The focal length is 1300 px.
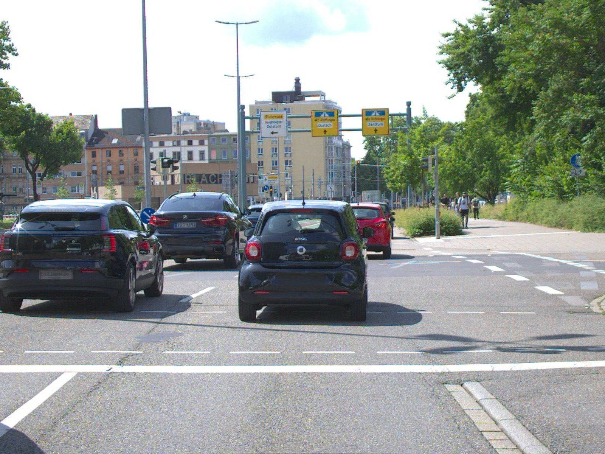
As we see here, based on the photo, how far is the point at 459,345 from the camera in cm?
1401

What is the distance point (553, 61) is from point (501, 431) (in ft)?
153

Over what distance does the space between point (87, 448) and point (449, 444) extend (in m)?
2.30

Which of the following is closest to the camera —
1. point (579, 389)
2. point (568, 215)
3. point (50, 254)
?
point (579, 389)

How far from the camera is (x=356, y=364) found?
12241mm

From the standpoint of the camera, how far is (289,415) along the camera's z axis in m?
9.39

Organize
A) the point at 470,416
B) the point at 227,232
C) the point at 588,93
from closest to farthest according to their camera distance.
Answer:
the point at 470,416 < the point at 227,232 < the point at 588,93

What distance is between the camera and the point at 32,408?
956 cm

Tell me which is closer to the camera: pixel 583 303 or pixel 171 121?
pixel 583 303

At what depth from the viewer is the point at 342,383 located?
11.0 metres

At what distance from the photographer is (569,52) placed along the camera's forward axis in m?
57.2

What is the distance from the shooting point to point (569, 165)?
197 ft

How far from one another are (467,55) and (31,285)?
180 ft

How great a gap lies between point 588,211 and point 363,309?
35.5 m

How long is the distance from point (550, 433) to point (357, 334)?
6565 mm

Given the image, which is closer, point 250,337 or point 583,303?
point 250,337

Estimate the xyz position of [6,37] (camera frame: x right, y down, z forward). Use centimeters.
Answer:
(-1788, -1135, 7806)

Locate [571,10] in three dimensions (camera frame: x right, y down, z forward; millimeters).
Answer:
(10742, -8589, 51835)

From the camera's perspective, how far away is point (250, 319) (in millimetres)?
16189

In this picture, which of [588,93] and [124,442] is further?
[588,93]

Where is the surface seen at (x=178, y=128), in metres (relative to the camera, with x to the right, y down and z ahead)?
(-4.36, -3.43, 45.59)

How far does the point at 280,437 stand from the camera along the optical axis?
8494 mm

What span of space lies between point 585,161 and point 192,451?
48366 millimetres
